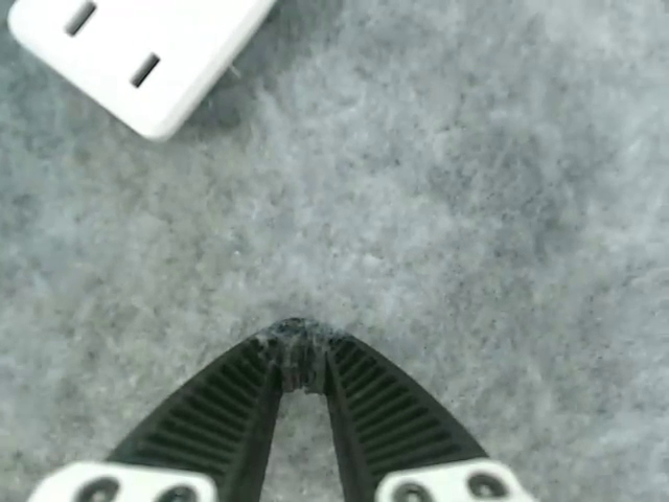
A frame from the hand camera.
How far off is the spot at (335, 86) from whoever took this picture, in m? The depth is 0.106 m.
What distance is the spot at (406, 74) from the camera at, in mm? 107 mm.
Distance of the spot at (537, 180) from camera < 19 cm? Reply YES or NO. YES
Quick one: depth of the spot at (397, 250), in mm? Somewhere near 116 mm.
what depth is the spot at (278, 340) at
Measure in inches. Somewhere near 4.3 in.
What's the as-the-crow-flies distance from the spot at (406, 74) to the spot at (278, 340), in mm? Somewhere around 68 mm.
